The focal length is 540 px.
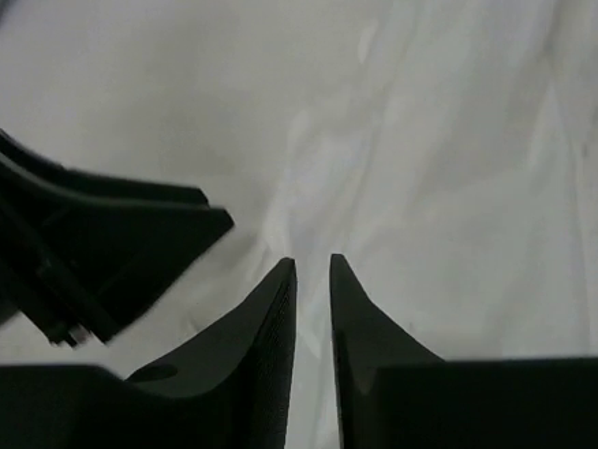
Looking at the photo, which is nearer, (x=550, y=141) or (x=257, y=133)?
(x=550, y=141)

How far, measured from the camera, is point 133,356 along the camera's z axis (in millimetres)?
393

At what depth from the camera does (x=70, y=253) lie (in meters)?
0.241

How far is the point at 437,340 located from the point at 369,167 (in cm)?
9.4

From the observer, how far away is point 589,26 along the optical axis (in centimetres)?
21.6

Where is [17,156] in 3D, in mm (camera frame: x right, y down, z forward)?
(-142, -35, 276)

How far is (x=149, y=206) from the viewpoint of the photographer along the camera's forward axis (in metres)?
0.261

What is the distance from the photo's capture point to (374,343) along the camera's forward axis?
8.7 cm

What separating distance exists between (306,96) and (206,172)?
0.301 feet

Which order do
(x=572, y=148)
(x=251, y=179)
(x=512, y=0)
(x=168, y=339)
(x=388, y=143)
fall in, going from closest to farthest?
(x=572, y=148) → (x=512, y=0) → (x=388, y=143) → (x=251, y=179) → (x=168, y=339)

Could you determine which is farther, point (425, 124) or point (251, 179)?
point (251, 179)

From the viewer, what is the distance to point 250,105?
34.3cm

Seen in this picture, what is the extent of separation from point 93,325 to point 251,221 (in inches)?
4.50

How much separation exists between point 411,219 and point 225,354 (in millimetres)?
190

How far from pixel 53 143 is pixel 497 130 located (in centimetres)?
41.8

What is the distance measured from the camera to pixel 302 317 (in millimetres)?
299

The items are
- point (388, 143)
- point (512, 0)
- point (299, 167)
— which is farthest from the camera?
point (299, 167)

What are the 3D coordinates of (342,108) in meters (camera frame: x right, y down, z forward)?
(0.024, -0.064, 0.295)

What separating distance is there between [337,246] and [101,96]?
28.3 cm

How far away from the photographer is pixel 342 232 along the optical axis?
287mm

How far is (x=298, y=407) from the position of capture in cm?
29.5

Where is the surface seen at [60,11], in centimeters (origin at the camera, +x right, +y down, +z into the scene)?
(-23.5, -21.1, 53.1)

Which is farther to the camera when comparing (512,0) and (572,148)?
(512,0)
